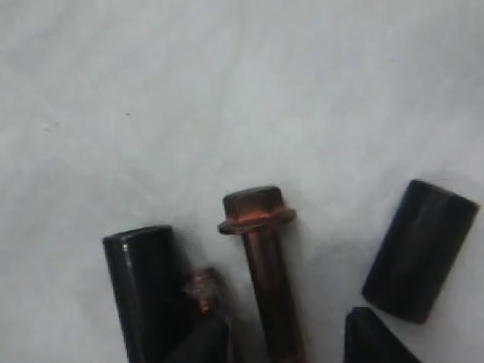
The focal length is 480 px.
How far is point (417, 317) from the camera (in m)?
0.122
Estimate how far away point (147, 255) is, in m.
0.123
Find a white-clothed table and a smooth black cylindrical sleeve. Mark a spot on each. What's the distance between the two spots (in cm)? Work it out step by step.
White-clothed table: at (115, 98), depth ≈ 13.1 cm
Smooth black cylindrical sleeve: at (421, 251), depth ≈ 11.9 cm
Difference across the image ≈ 8.9 cm
Depth difference = 13.1 - 11.9 = 1.2 cm
Distance = √(difference across the image² + depth difference²) = √(8.9² + 1.2²) = 9.0 cm
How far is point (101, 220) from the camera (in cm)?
13.5
